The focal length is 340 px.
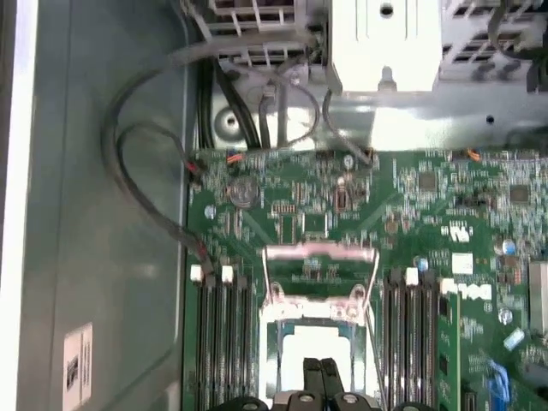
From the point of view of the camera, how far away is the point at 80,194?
0.13 meters

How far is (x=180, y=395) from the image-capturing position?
0.24 meters

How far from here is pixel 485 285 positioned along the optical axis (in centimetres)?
21.8

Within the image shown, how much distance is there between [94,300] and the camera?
13.9cm

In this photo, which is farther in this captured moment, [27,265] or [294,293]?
[294,293]

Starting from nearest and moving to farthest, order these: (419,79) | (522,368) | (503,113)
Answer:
(419,79) → (522,368) → (503,113)

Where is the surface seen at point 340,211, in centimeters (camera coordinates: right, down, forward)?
(4.4, 0.2, 23.0)

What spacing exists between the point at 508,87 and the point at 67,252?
0.936ft

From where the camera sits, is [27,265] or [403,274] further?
[403,274]

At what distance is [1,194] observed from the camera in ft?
0.30

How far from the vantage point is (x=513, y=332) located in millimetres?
215

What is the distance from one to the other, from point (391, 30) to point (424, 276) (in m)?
0.14

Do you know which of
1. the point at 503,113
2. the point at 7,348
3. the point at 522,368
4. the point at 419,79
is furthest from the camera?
the point at 503,113

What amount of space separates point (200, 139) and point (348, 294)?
15.4cm

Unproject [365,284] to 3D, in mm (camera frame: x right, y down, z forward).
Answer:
(60, 50, 226)

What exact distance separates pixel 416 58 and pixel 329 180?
0.10 meters

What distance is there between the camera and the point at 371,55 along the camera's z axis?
5.96 inches

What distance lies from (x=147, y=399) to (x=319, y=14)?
231 mm

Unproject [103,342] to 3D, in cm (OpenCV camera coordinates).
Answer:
(-7.4, 5.7, 14.6)

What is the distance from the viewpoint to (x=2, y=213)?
0.09m

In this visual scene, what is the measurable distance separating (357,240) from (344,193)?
0.03m

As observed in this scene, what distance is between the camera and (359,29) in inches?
5.98

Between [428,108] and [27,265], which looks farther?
[428,108]
